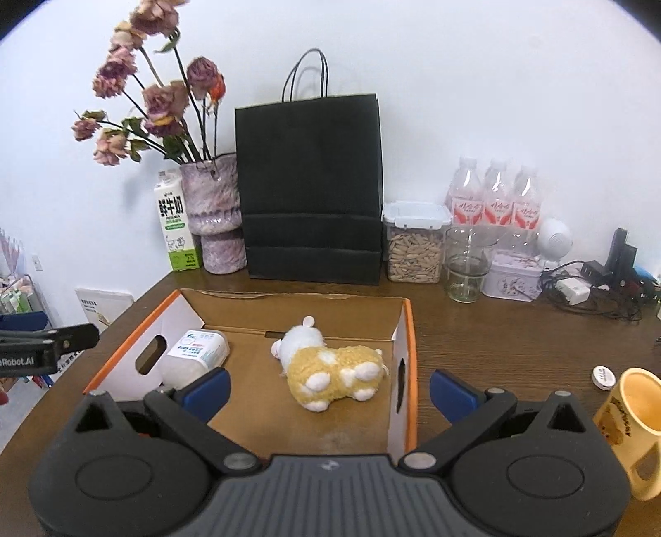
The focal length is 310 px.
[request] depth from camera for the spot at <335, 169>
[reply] The spot at <335, 169> sits about 46.2 centimeters away.
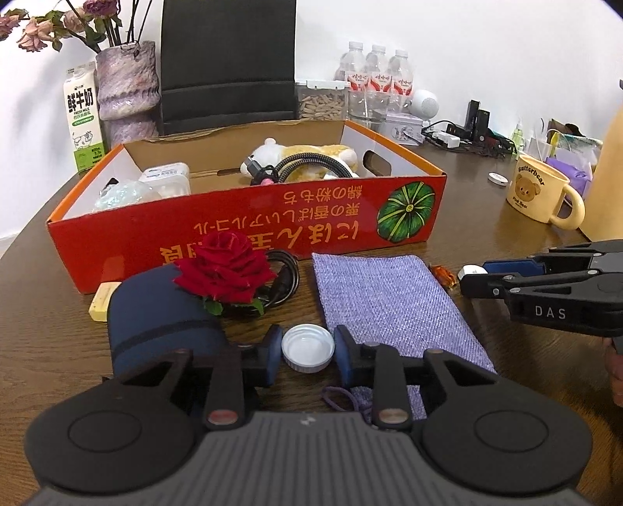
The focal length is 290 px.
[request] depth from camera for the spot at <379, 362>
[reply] The spot at <379, 362> sits about 8.8 centimeters away.
